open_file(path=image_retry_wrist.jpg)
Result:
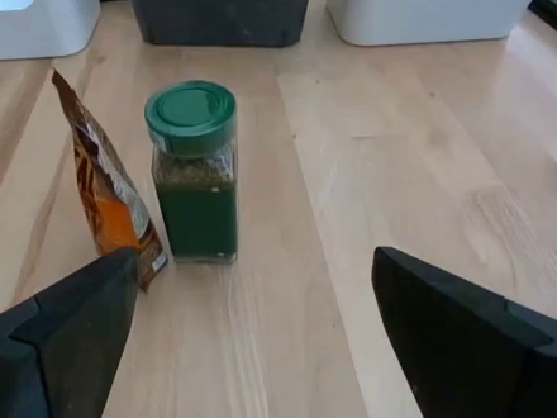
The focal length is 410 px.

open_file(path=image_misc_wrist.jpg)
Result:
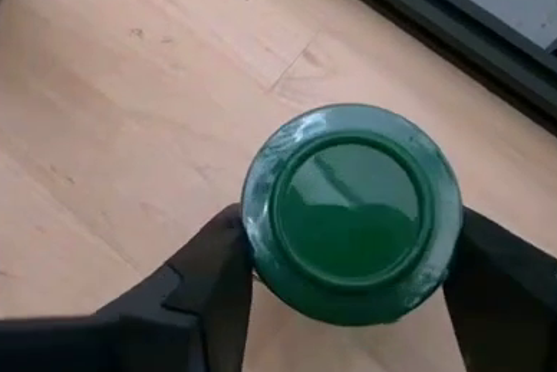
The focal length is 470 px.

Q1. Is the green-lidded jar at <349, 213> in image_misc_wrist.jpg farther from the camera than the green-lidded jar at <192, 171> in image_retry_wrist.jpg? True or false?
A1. False

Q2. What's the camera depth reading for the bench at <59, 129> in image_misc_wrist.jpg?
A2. Around 207 millimeters

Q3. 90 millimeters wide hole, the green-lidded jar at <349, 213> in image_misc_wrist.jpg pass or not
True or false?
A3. True

